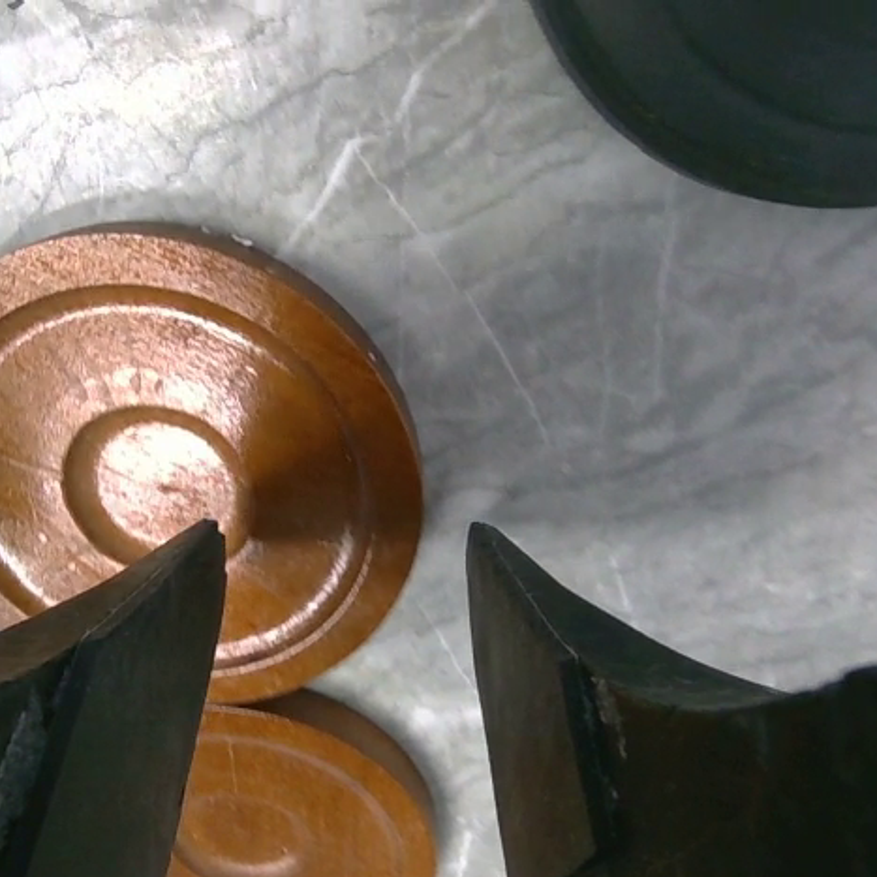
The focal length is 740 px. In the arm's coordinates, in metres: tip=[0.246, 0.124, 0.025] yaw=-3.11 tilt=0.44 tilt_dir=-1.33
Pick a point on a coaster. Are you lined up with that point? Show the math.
Coaster: at (113, 389)
Spot straight below the gripper: (346, 529)
Offset right in the picture ≈ -0.045 m
Offset up in the picture ≈ 0.028 m
Picture right, in the arm's axes = (cos(yaw), sin(yaw)) = (cos(-3.11), sin(-3.11)) = (-1.000, -0.032)
Picture up, in the arm's axes = (-sin(yaw), cos(yaw)) = (0.032, -1.000)
Move = offset right × picture right + offset up × picture up = -0.045 × (-1.000, -0.032) + 0.028 × (0.032, -1.000) = (0.046, -0.027) m
Target = tip + move = (0.246, 0.124) + (0.046, -0.027) = (0.292, 0.097) m
Length of the move = √(0.046² + (-0.027)²) = 0.053 m
Lined up (within 0.02 m)? 0.053 ≥ 0.02, so no
